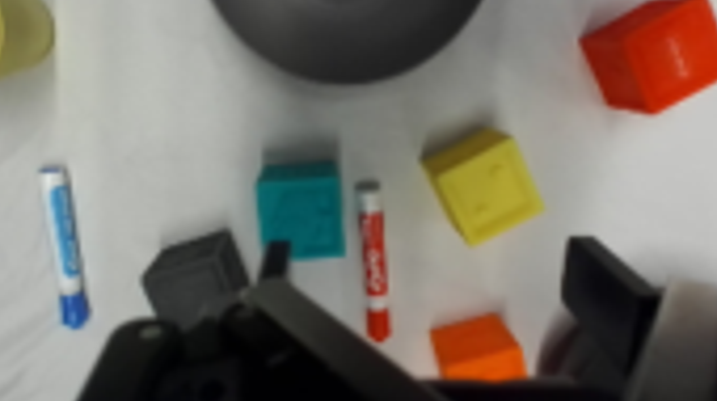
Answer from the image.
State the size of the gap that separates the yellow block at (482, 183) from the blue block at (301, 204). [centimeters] 6.0
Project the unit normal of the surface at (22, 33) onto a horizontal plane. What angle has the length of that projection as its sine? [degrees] 82
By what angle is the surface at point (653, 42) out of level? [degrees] 5
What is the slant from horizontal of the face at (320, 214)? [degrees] 1
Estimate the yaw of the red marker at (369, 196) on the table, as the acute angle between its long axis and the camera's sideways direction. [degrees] 87
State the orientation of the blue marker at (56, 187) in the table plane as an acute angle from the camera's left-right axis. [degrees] 89
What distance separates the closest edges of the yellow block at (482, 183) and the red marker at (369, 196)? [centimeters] 3.4
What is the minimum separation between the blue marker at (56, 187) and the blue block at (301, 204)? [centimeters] 14.4
